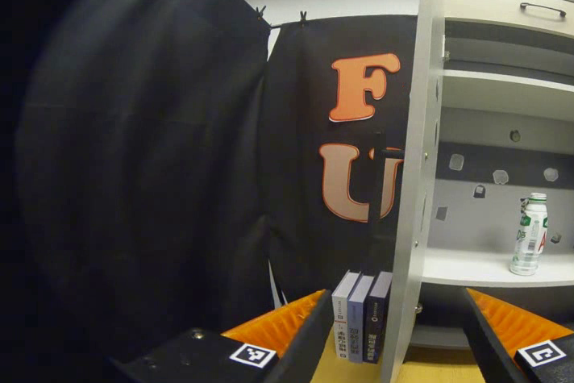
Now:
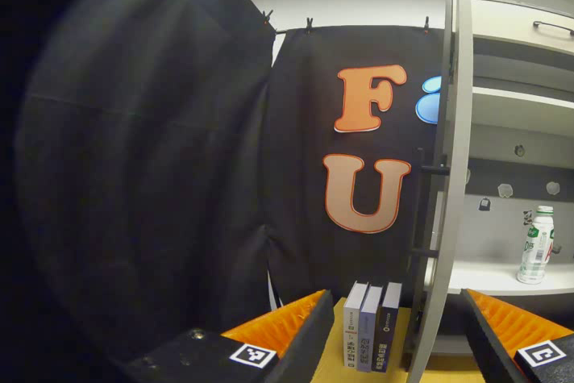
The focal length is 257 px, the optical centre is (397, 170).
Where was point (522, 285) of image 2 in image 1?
[515, 276]
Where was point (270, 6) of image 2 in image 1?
[263, 2]
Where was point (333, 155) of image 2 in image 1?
[329, 144]
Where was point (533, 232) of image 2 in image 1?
[525, 220]
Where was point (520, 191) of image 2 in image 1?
[516, 178]
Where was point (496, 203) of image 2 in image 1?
[491, 190]
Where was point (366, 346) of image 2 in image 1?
[355, 336]
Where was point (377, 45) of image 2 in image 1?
[371, 35]
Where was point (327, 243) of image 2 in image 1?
[326, 232]
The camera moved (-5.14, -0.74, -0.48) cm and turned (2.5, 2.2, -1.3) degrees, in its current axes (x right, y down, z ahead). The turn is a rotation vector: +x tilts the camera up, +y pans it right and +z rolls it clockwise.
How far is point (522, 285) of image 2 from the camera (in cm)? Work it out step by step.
Same point in image 1: (515, 276)
Lens distortion: too large to triangulate
Estimated depth ≈ 47.3 cm
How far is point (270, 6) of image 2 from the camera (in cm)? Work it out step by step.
Same point in image 1: (263, 2)
Lens distortion: too large to triangulate
Estimated depth ≈ 106.0 cm
